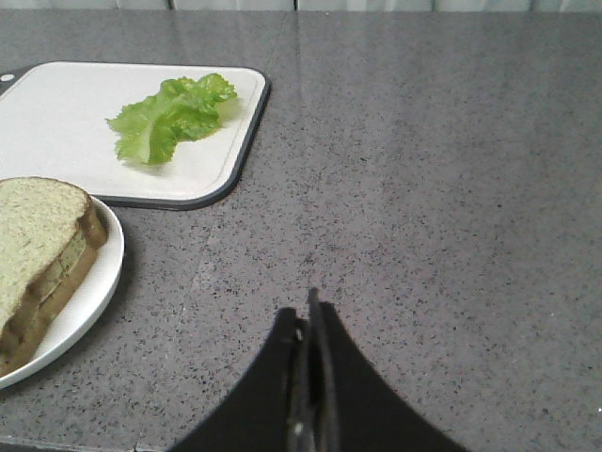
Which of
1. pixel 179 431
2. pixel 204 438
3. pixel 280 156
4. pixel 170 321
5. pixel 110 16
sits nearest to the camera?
pixel 204 438

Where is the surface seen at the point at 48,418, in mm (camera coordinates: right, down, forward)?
(-149, 121, 278)

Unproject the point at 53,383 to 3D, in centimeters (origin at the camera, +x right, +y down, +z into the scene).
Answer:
(-15.4, 10.6, 29.3)

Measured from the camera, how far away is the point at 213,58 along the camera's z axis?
23.36 inches

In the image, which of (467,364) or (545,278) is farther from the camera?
(545,278)

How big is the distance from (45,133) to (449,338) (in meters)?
0.432

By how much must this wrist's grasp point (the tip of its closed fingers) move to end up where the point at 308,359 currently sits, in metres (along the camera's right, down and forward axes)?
(-0.001, -0.003, -0.022)

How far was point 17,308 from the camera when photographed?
0.294 meters

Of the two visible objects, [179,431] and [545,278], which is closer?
[179,431]

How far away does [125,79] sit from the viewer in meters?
0.553

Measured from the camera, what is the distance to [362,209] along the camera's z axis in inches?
15.32

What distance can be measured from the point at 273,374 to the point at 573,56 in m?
0.616

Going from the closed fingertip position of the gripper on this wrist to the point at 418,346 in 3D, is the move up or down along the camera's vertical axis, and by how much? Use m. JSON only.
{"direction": "down", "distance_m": 0.052}

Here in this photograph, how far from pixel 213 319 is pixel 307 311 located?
0.065 metres

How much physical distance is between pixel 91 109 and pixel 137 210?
0.177 meters

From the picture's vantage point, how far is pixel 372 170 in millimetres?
424

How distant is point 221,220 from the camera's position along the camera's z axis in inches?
15.25

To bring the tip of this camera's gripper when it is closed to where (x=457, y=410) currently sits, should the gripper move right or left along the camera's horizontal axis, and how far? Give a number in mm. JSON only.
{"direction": "right", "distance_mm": 89}

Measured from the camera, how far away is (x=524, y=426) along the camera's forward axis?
0.262m

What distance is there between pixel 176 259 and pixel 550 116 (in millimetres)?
388

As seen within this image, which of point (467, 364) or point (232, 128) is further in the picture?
point (232, 128)

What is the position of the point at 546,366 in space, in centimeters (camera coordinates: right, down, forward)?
(15.2, 9.3, 28.6)

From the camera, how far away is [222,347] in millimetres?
305

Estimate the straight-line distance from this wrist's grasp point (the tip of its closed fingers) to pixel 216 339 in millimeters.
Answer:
208

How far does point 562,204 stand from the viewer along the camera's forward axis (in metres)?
0.382

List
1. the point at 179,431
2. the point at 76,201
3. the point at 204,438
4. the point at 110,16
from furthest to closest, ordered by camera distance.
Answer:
the point at 110,16 > the point at 76,201 > the point at 179,431 > the point at 204,438

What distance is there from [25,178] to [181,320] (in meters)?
0.179
